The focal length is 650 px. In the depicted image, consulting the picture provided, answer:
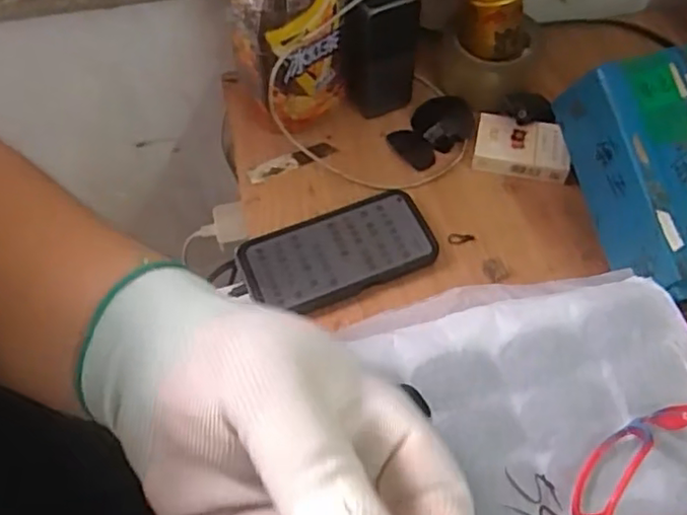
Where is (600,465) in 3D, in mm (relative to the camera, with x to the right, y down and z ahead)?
(142, 115, 353)

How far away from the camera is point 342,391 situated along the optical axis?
19.7 cm

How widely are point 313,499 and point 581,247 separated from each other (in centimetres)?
48.4

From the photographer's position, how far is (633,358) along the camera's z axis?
1.273 feet

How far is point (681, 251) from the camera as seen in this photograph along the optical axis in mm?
461

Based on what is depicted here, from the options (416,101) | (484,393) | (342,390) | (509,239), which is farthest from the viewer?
(416,101)

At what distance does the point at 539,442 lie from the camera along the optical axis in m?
0.369

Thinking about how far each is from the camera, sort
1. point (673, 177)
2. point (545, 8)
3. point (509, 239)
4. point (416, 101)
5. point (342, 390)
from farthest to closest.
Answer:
1. point (545, 8)
2. point (416, 101)
3. point (509, 239)
4. point (673, 177)
5. point (342, 390)

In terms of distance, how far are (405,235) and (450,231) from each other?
42 millimetres

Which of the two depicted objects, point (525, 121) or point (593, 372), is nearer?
point (593, 372)

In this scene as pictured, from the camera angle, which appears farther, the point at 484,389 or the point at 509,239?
the point at 509,239

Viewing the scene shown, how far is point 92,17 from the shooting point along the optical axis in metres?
0.592

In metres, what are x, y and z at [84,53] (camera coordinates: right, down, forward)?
(-0.251, -0.199, 0.637)

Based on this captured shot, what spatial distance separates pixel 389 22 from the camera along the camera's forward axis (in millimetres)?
576

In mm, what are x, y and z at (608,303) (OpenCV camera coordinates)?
(168, 29, 404)

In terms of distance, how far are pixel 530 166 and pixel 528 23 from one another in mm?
160

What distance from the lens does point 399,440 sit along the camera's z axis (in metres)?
0.194

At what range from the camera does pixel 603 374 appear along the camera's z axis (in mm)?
385

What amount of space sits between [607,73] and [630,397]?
25.8cm

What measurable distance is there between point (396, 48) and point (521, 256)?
227mm

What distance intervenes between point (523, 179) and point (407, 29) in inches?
6.97

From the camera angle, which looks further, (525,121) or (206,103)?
(206,103)

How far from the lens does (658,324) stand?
15.59 inches
